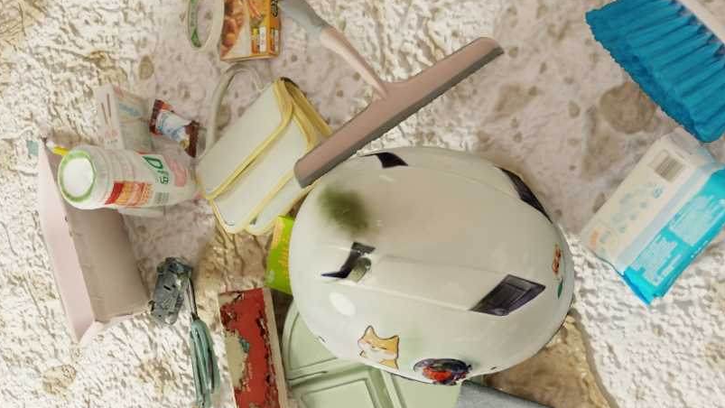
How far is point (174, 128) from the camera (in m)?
1.004
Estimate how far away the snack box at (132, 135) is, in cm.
102.6
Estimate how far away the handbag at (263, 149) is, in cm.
95.8
